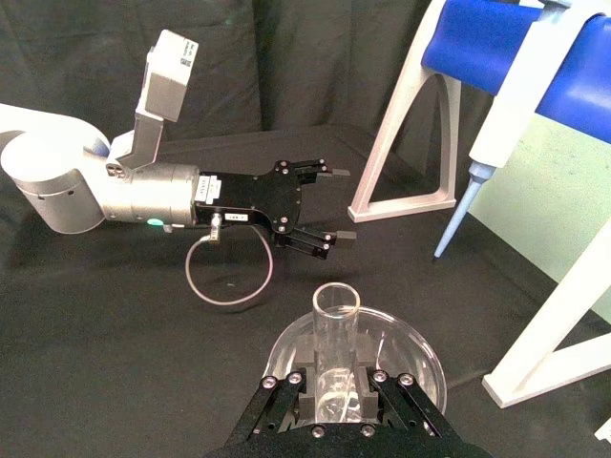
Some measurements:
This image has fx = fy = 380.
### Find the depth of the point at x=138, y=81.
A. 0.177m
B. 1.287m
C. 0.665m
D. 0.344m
C.

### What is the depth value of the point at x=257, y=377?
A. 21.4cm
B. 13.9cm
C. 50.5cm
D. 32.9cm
D.

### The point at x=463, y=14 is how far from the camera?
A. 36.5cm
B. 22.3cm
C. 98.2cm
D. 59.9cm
A.

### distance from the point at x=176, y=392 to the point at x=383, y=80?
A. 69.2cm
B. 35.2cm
A.

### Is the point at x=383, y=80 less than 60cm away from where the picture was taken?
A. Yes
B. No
B.

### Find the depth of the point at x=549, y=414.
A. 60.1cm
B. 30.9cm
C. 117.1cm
B.

